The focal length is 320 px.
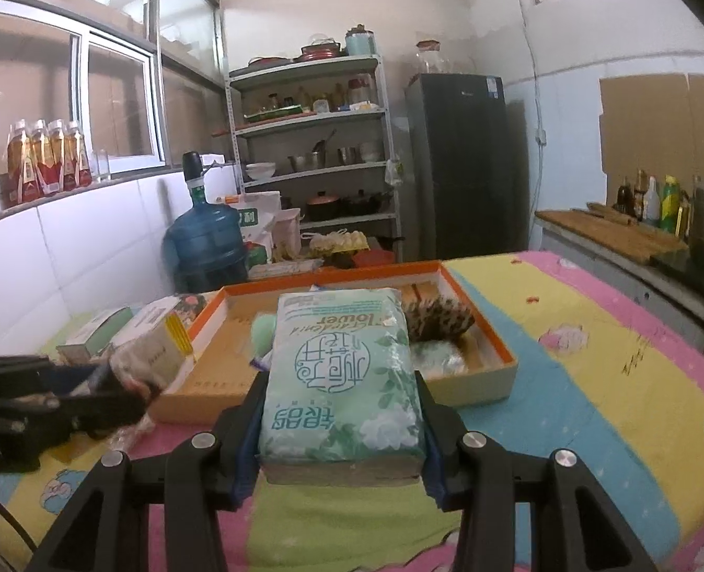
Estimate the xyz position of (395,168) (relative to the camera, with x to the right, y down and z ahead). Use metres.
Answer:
(0.276, -0.728, 1.890)

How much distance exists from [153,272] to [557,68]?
7.153 ft

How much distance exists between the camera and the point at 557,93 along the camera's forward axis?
4.275ft

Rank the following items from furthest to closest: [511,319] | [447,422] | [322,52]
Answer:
[322,52], [511,319], [447,422]

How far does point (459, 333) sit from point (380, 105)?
2.062m

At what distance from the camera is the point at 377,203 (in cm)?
209.3

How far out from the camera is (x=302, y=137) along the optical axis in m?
2.105

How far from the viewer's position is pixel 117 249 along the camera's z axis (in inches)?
27.89

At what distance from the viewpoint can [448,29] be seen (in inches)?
72.91

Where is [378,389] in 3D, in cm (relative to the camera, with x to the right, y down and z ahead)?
(0.8, 3.1, 9.4)

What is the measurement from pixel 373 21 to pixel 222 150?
4.955 ft

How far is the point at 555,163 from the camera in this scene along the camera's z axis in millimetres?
1537

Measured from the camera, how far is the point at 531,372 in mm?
239

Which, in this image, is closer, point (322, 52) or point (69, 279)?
point (69, 279)

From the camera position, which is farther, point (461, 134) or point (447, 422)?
point (461, 134)

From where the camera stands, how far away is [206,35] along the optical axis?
1621 millimetres

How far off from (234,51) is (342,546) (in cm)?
270.5

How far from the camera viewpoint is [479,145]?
1.735 meters

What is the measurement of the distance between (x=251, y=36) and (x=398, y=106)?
126.3 centimetres

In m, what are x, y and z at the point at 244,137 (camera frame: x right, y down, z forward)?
(-0.736, -1.037, 1.977)

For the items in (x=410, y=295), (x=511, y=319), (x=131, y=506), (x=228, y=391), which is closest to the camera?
(x=131, y=506)

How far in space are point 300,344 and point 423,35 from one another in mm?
2695

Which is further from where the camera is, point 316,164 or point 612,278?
point 316,164
